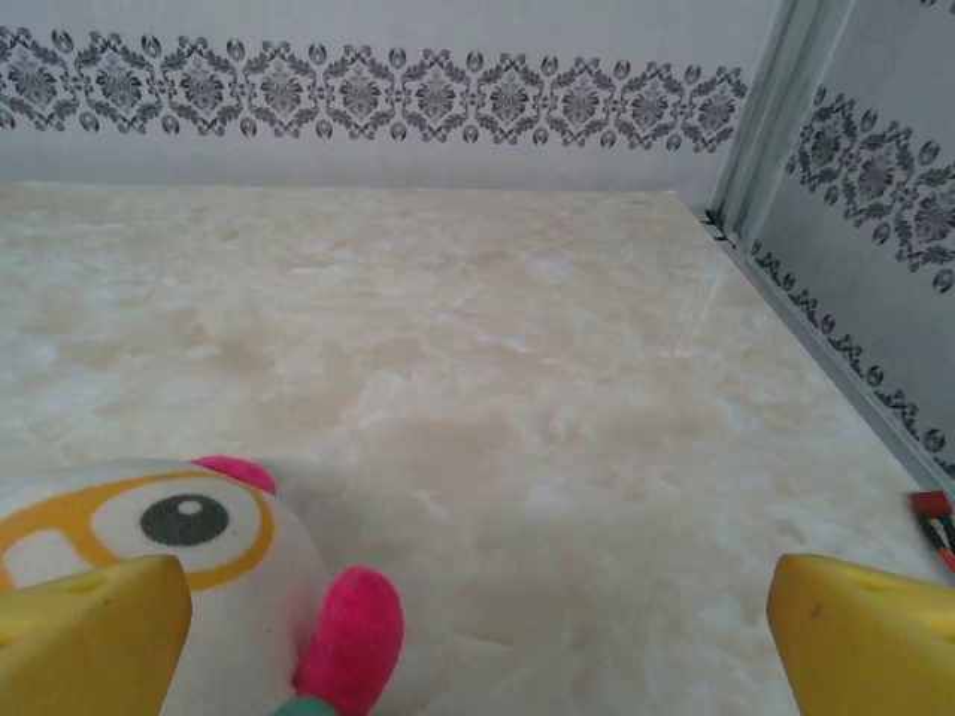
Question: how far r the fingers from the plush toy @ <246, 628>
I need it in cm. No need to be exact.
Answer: roughly 8 cm

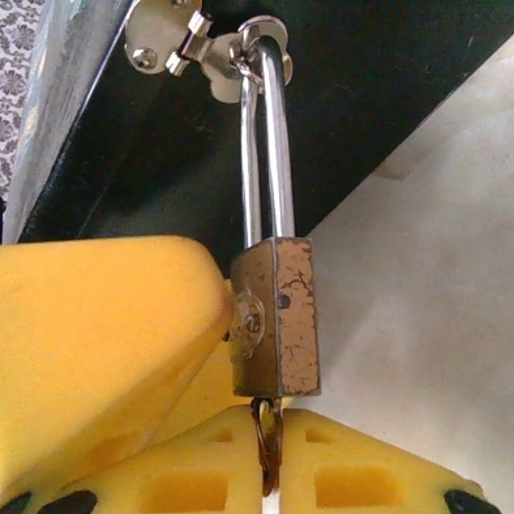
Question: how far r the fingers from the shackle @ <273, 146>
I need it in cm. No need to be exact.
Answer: roughly 5 cm

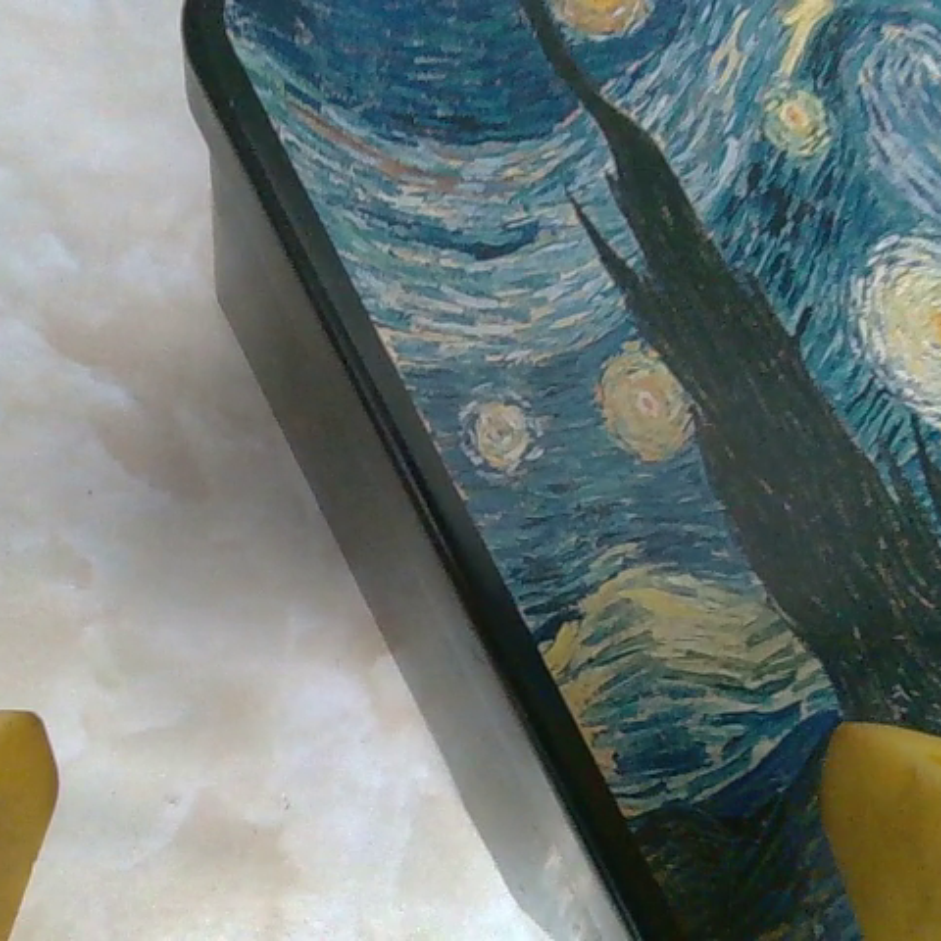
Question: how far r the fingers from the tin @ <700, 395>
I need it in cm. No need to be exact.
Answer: roughly 6 cm

